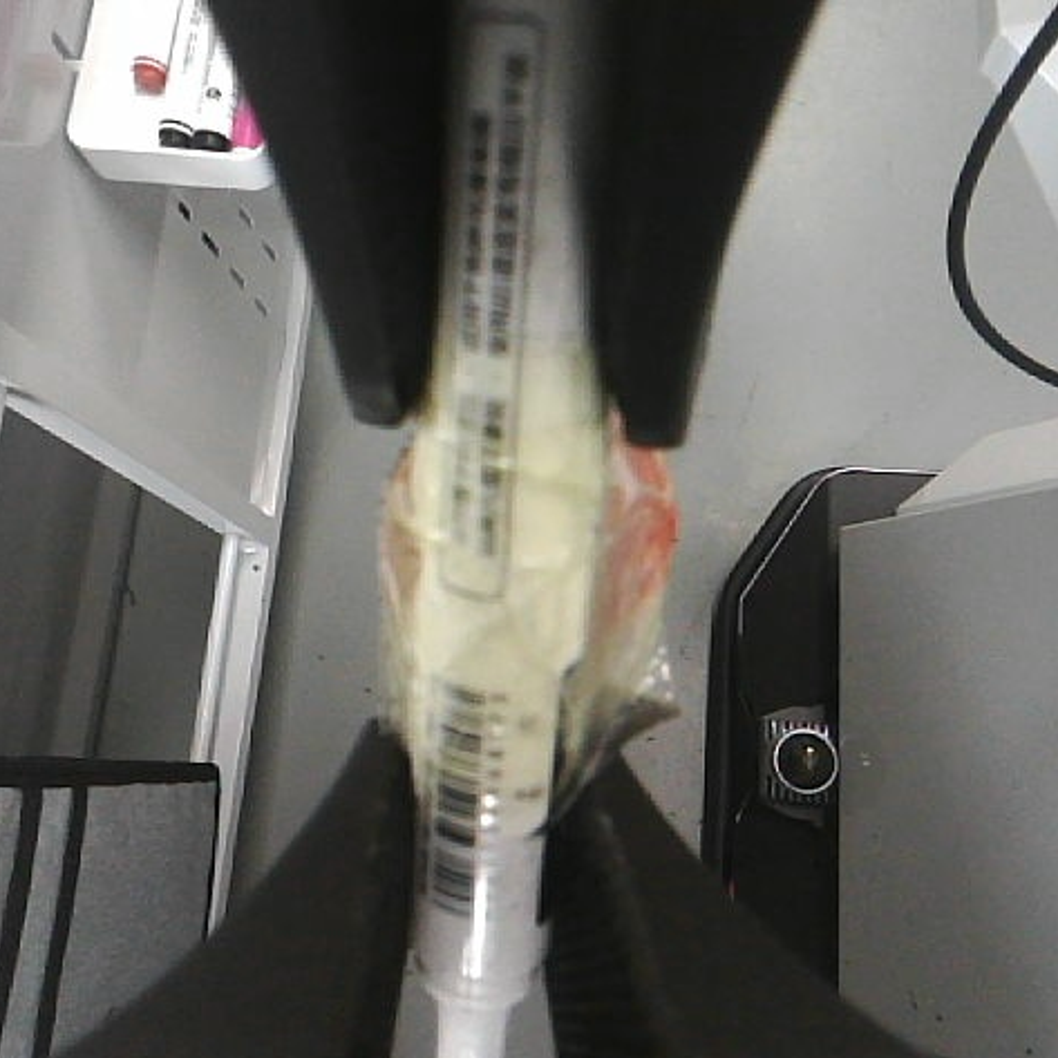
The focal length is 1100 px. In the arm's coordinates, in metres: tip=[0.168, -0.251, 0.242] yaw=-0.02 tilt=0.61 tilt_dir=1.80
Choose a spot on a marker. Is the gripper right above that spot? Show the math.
Marker: pixel (153, 57)
Going straight down, the gripper lands at: (485, 805)
Offset right in the image ≈ -0.191 m
Offset up in the image ≈ 0.292 m
Image right, in the arm's axes = (cos(yaw), sin(yaw)) = (cos(-0.02), sin(-0.02)) = (1.000, -0.020)
Image up, in the arm's axes = (-sin(yaw), cos(yaw)) = (0.020, 1.000)
Move = offset right × image right + offset up × image up = -0.191 × (1.000, -0.020) + 0.292 × (0.020, 1.000) = (-0.185, 0.296) m
New position = tip + move = (0.168, -0.251) + (-0.185, 0.296) = (-0.017, 0.045) m
Distance to move = √((-0.185)² + 0.296²) = 0.349 m
Lined up (within 0.02 m)? 0.349 ≥ 0.02, so no
